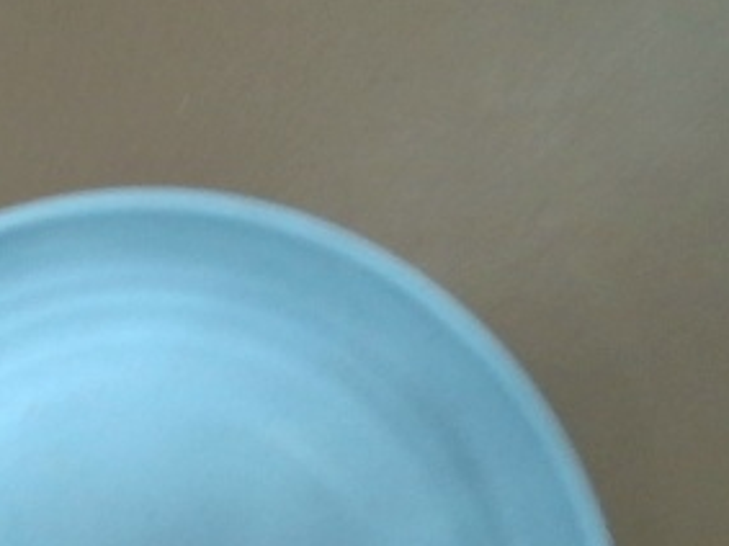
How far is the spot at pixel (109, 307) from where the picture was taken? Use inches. 8.4 in
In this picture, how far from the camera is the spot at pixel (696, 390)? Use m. 0.276 m
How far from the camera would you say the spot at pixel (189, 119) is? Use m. 0.245 m
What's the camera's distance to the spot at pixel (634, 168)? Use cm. 28.7 cm
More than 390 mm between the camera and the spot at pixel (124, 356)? No
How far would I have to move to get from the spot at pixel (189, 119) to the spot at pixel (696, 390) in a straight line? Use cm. 14.9 cm
